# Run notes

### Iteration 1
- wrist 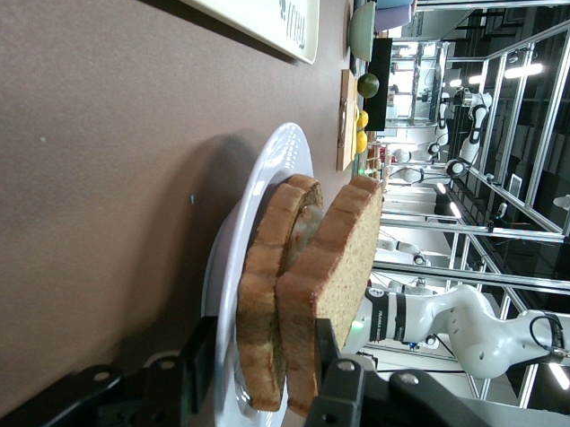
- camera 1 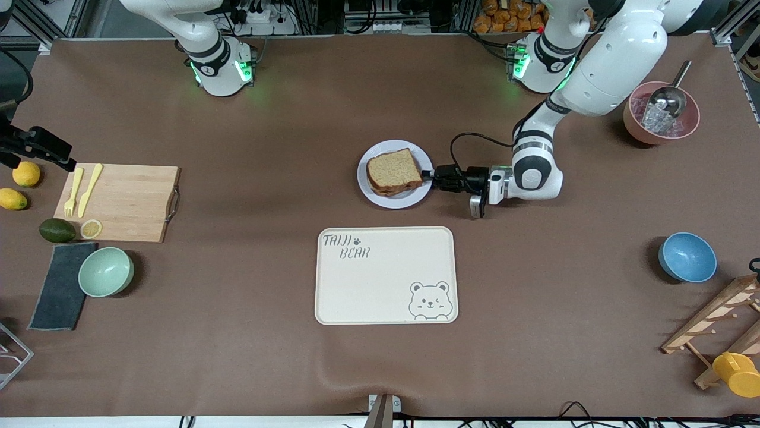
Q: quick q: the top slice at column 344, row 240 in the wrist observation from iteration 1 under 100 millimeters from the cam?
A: No
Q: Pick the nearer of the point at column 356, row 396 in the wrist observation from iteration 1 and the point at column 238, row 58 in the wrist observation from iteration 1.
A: point at column 356, row 396 in the wrist observation from iteration 1

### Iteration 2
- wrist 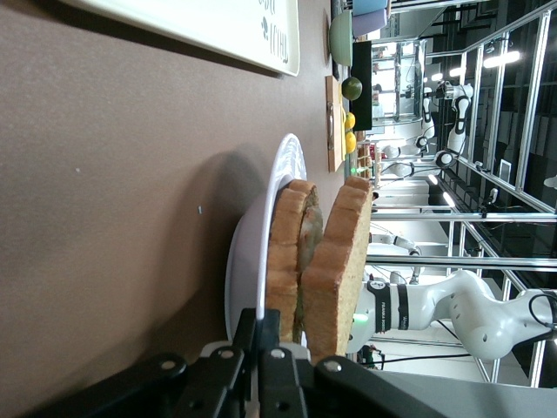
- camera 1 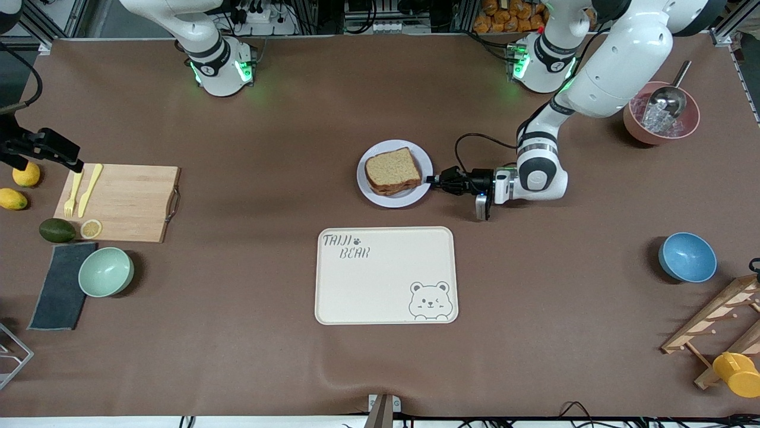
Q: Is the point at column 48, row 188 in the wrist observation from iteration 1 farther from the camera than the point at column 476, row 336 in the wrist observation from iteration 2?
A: No
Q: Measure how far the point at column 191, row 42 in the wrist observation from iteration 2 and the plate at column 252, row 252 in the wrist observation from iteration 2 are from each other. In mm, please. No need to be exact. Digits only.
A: 107
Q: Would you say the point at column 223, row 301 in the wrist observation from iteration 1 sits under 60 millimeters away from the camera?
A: No
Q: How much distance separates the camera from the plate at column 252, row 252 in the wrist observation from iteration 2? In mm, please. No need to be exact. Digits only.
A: 176
